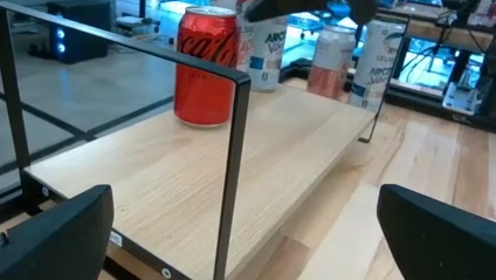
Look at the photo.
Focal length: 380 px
**Question:** Is the red Coca-Cola can located at (209, 32) within a radius of 100 millimetres around the gripper fingertips? Return JSON.
**Answer:** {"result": false}

